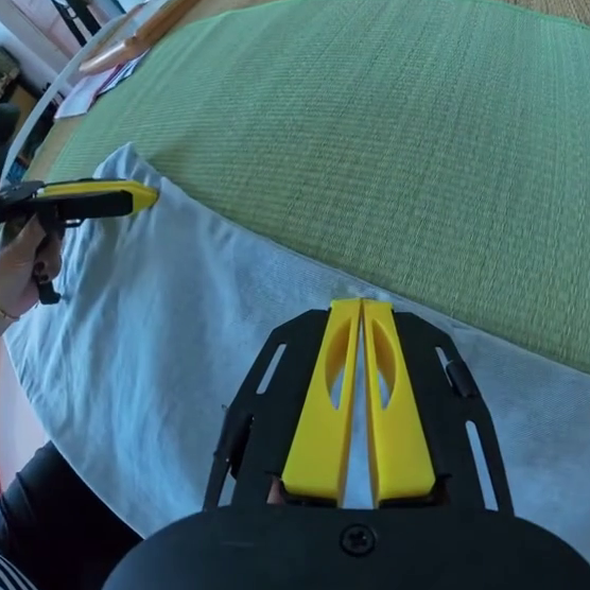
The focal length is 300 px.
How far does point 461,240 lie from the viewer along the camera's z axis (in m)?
0.193

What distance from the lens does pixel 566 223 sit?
0.536 feet

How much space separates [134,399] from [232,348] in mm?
121

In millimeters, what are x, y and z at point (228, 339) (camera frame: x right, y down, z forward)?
(-54, 35, 240)

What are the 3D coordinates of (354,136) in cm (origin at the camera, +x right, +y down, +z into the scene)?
(4.9, -14.7, 25.3)

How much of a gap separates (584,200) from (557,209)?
0.031 m

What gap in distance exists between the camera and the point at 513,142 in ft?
0.643

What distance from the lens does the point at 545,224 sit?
6.71 inches

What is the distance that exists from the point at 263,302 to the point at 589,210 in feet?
0.906

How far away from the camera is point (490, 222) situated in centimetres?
18.8

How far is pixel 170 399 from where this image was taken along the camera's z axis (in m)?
0.243

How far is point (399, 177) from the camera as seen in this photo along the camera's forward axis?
0.743ft

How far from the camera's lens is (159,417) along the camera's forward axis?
0.788 ft

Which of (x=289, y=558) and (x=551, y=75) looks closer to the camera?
(x=289, y=558)

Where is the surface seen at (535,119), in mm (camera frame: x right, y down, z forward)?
(213, -173, 192)

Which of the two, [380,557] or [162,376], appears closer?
[380,557]

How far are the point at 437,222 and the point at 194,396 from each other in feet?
0.777

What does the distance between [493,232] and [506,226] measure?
0.041ft

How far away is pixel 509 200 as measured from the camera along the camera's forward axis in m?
0.186

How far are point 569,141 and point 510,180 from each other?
0.088m
